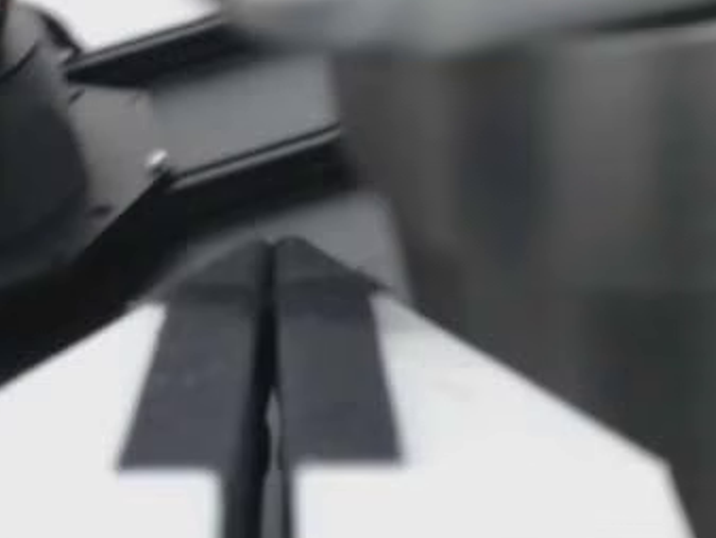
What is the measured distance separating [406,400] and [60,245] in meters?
0.530

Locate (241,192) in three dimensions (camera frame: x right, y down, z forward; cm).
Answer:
(-5.5, -3.6, 63.8)

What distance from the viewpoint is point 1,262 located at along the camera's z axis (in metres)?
0.589

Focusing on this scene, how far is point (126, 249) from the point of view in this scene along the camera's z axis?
24.22 inches

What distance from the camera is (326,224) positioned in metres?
0.613

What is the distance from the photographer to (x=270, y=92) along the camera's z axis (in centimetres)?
72.0

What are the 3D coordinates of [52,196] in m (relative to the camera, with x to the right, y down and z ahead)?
(-0.138, -0.033, 0.605)

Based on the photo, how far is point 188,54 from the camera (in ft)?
2.517

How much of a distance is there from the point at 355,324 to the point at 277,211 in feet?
1.764

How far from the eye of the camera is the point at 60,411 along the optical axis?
78 millimetres

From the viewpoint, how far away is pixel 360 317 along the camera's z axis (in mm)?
94

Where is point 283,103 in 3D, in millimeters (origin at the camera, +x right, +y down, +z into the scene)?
(-39, -87, 708)

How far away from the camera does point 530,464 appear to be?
72 mm

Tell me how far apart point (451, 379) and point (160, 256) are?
0.539 m

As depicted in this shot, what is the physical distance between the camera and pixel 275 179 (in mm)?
641
